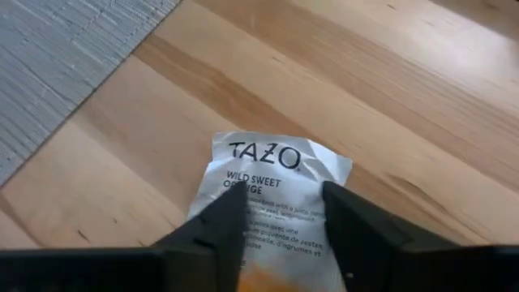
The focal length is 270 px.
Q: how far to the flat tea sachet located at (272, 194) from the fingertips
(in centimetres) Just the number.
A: 1.6
